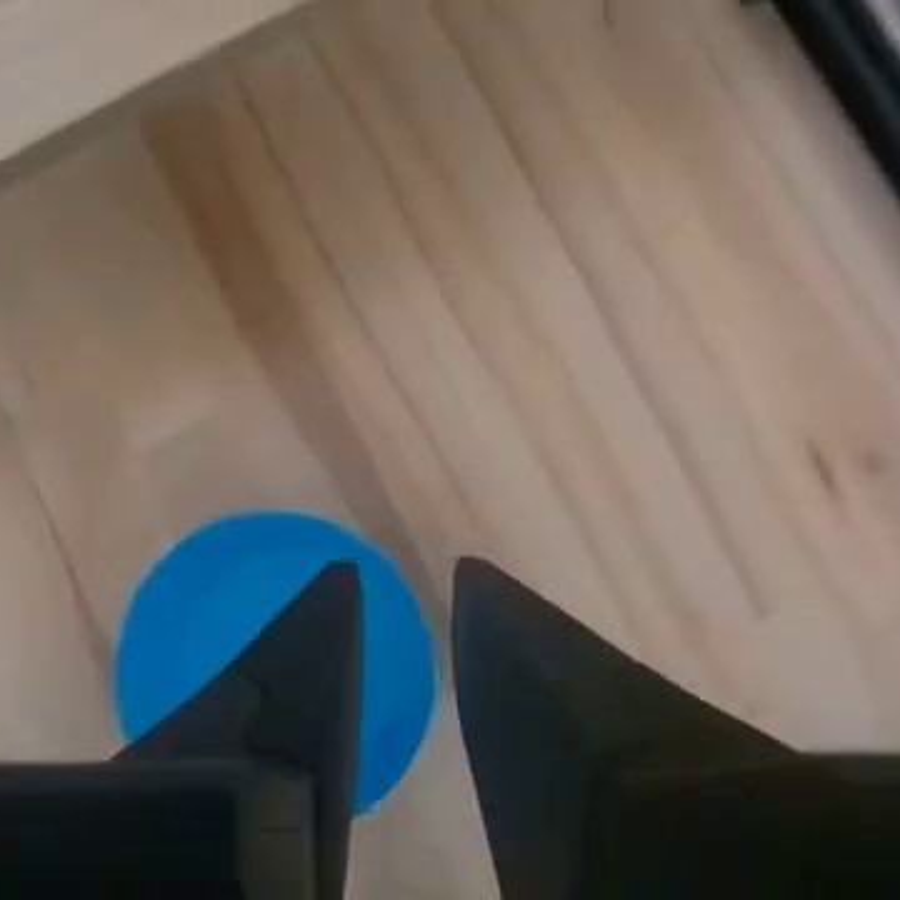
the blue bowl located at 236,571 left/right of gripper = left
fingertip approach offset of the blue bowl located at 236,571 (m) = 0.21
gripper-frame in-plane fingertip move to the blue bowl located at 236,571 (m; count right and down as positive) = (-0.05, 0.11)
